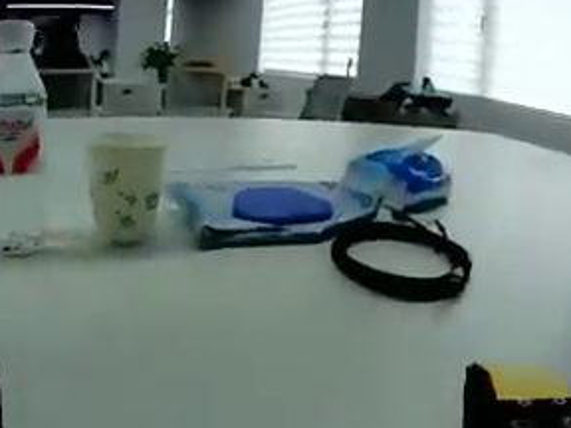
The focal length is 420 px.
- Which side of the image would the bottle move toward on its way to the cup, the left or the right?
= right
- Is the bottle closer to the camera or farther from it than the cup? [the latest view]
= farther
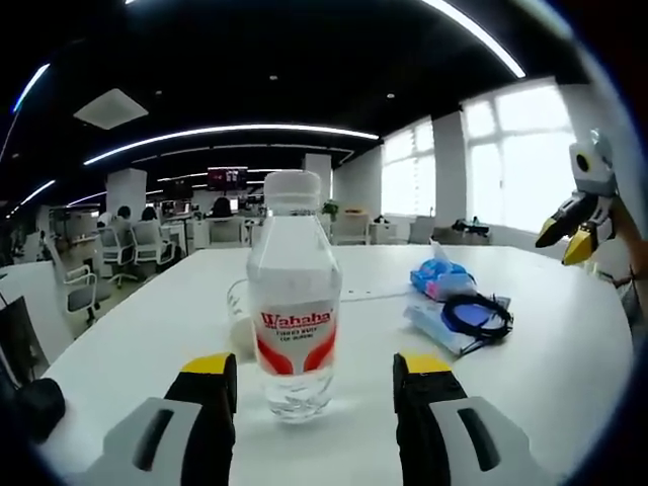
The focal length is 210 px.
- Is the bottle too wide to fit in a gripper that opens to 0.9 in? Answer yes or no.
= yes
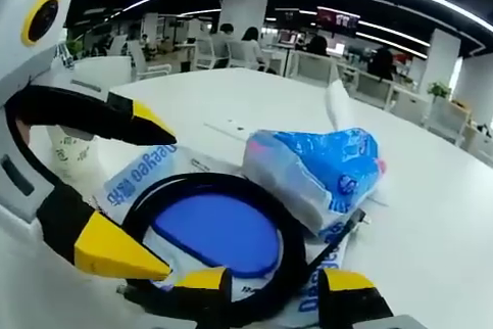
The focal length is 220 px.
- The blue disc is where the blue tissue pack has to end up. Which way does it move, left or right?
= left
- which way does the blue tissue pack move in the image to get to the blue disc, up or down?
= down
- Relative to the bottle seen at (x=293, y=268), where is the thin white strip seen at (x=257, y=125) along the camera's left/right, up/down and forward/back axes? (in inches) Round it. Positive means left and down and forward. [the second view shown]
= 48, -102, 135
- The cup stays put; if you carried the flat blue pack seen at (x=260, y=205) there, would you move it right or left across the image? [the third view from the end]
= left
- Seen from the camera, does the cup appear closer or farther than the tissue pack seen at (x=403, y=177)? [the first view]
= closer
